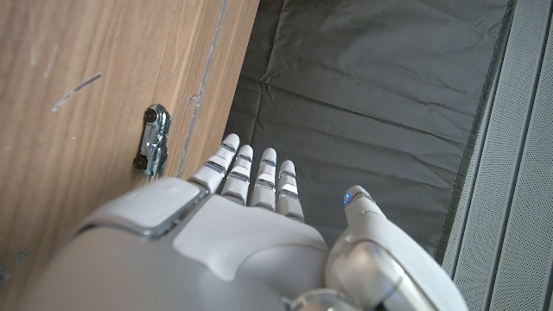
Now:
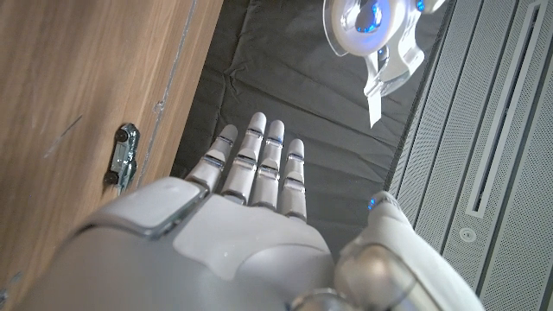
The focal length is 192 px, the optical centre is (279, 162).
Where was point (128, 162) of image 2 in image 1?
[157, 146]
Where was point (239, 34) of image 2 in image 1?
[273, 41]
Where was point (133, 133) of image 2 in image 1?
[162, 114]
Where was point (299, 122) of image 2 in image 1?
[339, 123]
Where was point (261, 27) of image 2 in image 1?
[294, 31]
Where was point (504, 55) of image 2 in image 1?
out of view
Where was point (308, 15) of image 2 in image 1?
[343, 11]
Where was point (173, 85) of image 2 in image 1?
[208, 82]
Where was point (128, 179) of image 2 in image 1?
[157, 165]
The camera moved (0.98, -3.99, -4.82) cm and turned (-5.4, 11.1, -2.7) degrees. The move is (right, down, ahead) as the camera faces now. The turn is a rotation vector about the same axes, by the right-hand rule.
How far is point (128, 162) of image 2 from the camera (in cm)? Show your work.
Same point in image 1: (157, 146)
Lens distortion: small
With the camera's turn undone = (157, 146) rotated by (5.4, -11.1, 2.7) degrees = (96, 116)
Shift in y = 116 - 162 = -46 px
Pixels from centre = 116 - 162 = -46 px
Depth = (focal length * move down - pixels from centre * move ahead) / shift = (192 * (-3.99) - (-46) * (-4.82)) / (-46) = (-766.08 - 221.72) / (-46) = -987.8 / (-46) = 21.5 cm
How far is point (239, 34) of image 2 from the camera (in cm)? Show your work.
Same point in image 1: (273, 41)
Lens distortion: small, but non-square pixels can throw off triangulation
Depth by eye ≈ 61.2 cm
